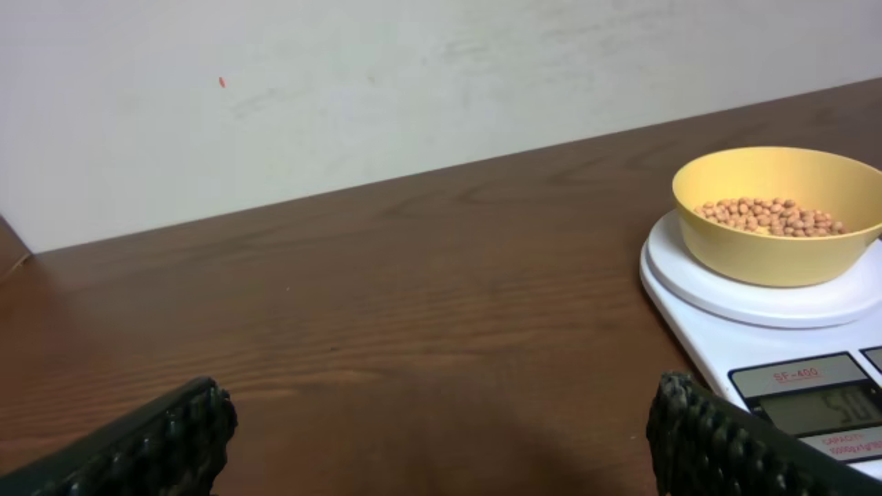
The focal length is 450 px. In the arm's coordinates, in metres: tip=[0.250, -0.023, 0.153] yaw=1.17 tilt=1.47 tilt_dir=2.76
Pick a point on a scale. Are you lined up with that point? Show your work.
Scale: at (782, 343)
Spot straight below the gripper: below the image
Error right in the image ≈ 0.175 m
Error up in the image ≈ 0.125 m
Image right, in the arm's axes = (cos(yaw), sin(yaw)) = (cos(1.17), sin(1.17)) = (0.390, 0.921)
Image up, in the arm's axes = (-sin(yaw), cos(yaw)) = (-0.921, 0.390)
Move = error right * image right + error up * image up = 0.175 * (0.390, 0.921) + 0.125 * (-0.921, 0.390) = (-0.047, 0.210) m
Target = tip + move = (0.250, -0.023) + (-0.047, 0.210) = (0.203, 0.187) m
Distance to move = sqrt((-0.047)^2 + 0.210^2) = 0.215 m
Lined up (within 0.02 m)? 0.215 >= 0.02, so no
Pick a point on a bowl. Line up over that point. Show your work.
Bowl: at (831, 183)
Spot straight below the gripper: below the image
Error right in the image ≈ 0.250 m
Error up in the image ≈ 0.214 m
Image right, in the arm's axes = (cos(yaw), sin(yaw)) = (cos(1.17), sin(1.17)) = (0.390, 0.921)
Image up, in the arm's axes = (-sin(yaw), cos(yaw)) = (-0.921, 0.390)
Move = error right * image right + error up * image up = 0.250 * (0.390, 0.921) + 0.214 * (-0.921, 0.390) = (-0.100, 0.314) m
Target = tip + move = (0.250, -0.023) + (-0.100, 0.314) = (0.150, 0.291) m
Distance to move = sqrt((-0.100)^2 + 0.314^2) = 0.330 m
Lined up already (within 0.02 m)? 0.330 >= 0.02, so no
